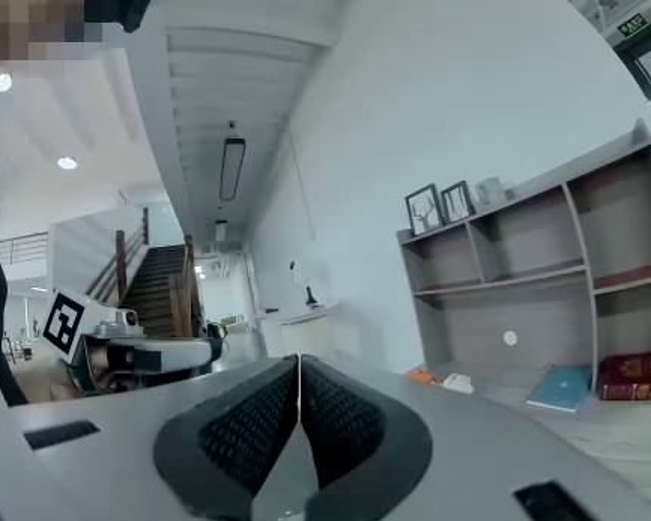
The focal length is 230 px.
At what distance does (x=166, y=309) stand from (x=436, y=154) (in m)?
4.405

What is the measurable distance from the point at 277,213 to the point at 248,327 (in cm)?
272.8

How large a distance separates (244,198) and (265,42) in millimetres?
2596

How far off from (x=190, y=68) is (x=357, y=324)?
2269 mm

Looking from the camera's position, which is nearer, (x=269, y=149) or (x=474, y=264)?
(x=474, y=264)

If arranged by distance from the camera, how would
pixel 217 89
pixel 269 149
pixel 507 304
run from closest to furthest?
1. pixel 507 304
2. pixel 217 89
3. pixel 269 149

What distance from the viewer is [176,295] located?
211.3cm

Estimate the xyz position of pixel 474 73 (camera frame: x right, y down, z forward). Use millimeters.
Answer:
(562, -666, 610)

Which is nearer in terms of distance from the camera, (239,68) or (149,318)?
(239,68)

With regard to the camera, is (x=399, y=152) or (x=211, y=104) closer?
(x=399, y=152)

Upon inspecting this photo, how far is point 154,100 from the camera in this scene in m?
1.226

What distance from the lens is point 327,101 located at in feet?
4.742

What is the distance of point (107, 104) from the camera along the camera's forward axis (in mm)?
1672

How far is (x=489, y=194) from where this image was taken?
2.018 ft

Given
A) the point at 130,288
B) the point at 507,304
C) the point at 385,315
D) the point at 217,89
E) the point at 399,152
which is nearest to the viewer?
the point at 507,304

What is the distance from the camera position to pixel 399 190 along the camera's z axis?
1069 millimetres

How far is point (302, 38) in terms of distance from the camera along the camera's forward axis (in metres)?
1.091

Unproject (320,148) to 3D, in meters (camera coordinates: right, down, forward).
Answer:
(-0.024, -0.861, 1.638)

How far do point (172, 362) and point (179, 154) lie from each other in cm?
271.0

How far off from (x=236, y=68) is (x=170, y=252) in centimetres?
465.8

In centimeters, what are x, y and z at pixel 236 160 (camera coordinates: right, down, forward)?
(-87.0, -99.5, 203.2)

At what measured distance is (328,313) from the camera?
1328mm

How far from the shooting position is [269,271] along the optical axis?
344.5cm
